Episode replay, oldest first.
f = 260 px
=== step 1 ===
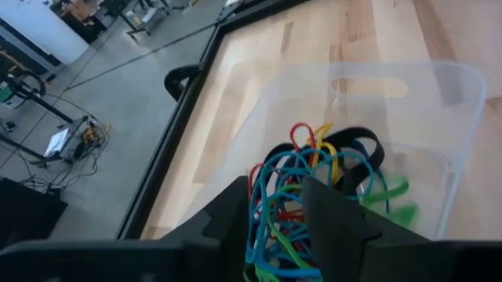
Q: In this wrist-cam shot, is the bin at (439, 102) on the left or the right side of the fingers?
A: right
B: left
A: A
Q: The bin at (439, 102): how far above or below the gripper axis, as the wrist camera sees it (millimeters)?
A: Up 14 millimetres.
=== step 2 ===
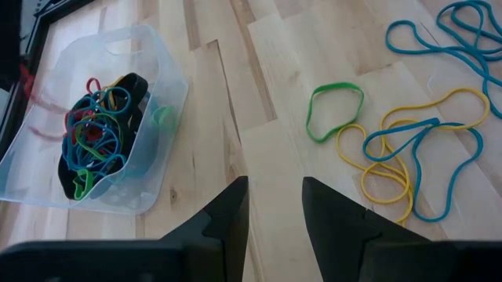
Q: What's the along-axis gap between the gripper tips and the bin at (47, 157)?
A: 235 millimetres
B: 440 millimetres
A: A
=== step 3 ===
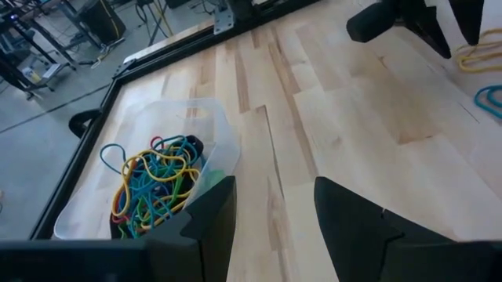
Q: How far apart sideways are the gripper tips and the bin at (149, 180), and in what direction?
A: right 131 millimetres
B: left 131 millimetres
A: B
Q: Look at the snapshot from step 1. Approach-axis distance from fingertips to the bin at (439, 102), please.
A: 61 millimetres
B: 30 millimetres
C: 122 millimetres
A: C
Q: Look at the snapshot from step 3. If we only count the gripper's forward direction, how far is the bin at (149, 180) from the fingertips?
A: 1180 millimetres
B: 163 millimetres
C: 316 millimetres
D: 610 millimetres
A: B
